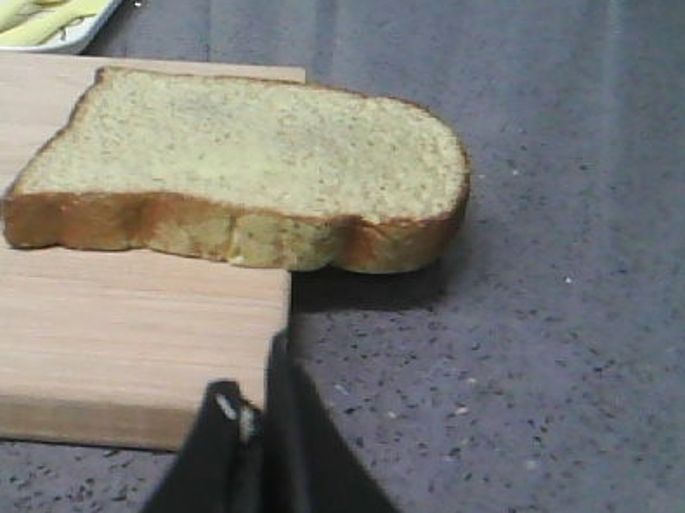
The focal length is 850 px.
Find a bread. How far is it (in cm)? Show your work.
Location: (240, 167)
Opposite edges: (36, 152), (469, 187)
Size in pixels = √((469 - 36)² + (187 - 152)²) = 434 px
Physical size ≈ 14.2 cm
Distance = focal length · physical size / size in pixels = 850 · 14.2 / 434 = 27.8 cm
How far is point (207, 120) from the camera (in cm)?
31.2
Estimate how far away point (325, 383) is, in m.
0.235
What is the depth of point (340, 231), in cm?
25.2
